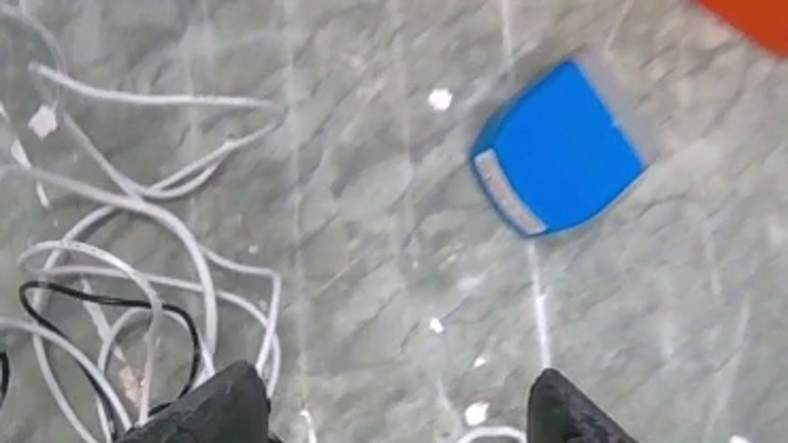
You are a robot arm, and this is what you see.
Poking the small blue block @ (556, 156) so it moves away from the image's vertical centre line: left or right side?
left
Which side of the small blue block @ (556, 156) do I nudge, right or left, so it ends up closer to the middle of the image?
right
